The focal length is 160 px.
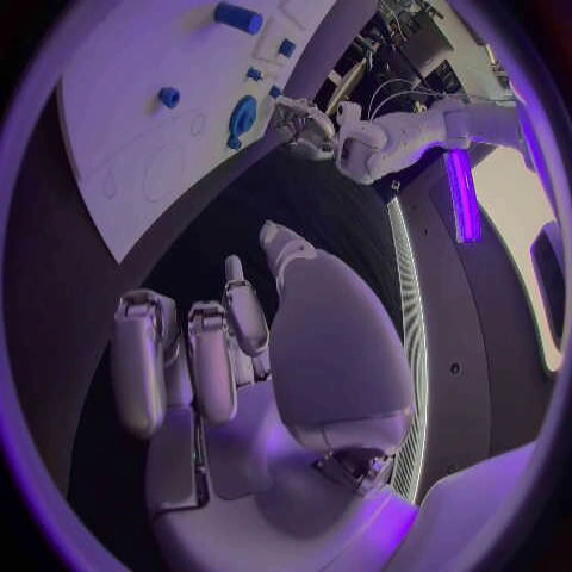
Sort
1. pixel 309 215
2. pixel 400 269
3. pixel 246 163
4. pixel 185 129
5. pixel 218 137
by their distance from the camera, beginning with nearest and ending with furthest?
pixel 185 129 → pixel 218 137 → pixel 246 163 → pixel 309 215 → pixel 400 269

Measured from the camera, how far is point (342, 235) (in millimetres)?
1268

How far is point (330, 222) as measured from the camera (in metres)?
1.23

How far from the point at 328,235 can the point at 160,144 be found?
1.17 meters

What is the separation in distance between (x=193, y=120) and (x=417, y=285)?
6.910 ft

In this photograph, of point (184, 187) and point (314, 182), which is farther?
point (314, 182)

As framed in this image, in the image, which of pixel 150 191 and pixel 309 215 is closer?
pixel 150 191

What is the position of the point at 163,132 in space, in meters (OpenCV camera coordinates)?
(-0.118, -0.124, 0.109)

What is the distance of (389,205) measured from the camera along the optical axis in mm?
2496

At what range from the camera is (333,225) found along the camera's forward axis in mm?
1233

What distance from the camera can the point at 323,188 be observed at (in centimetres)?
134.9

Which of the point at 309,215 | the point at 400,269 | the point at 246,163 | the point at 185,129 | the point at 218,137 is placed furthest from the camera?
the point at 400,269

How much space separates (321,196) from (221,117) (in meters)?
1.26

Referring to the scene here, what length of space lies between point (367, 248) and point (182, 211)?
159.6cm

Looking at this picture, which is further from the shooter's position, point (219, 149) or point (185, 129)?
point (219, 149)

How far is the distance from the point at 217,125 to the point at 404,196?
327.6 cm

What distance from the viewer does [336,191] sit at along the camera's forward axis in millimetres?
1476

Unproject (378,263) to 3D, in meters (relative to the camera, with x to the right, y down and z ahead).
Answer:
(1.010, -0.180, 1.491)

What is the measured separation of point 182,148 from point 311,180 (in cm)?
134.3

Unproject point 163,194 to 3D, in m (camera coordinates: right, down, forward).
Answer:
(-0.156, -0.097, 0.170)

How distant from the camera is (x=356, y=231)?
142.8 cm

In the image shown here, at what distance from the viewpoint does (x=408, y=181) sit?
2205mm

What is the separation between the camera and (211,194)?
1.082 ft
